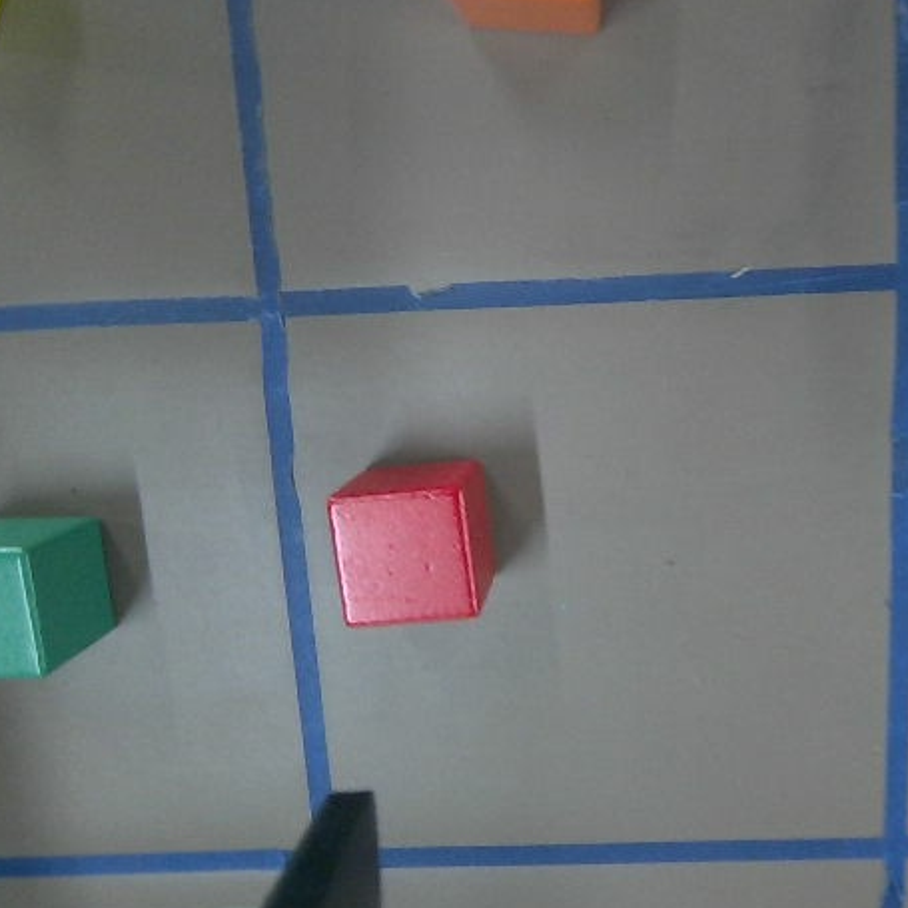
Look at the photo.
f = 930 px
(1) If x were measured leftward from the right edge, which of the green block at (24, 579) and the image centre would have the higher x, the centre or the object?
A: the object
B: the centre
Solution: A
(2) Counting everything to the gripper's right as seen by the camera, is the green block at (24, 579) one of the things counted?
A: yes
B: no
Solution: B
